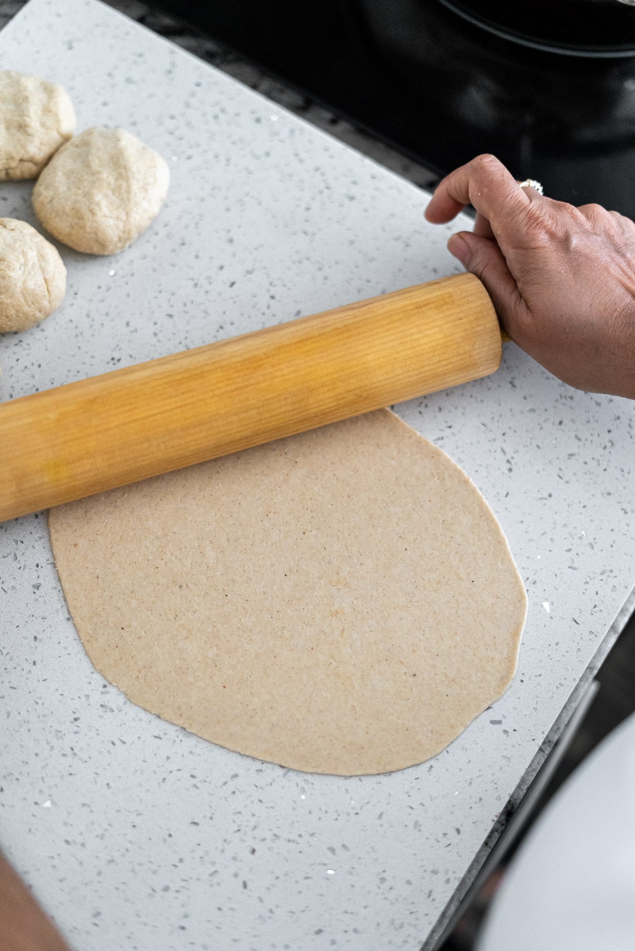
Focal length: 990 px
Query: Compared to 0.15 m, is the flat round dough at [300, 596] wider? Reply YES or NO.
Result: YES
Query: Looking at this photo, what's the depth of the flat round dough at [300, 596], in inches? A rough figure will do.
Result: It's about 18 in away.
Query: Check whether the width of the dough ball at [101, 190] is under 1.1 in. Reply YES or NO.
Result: NO
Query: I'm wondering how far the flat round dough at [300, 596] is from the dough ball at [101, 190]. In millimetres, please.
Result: Approximately 223 mm.
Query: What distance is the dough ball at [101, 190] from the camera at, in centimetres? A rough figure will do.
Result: Maybe 49 cm.
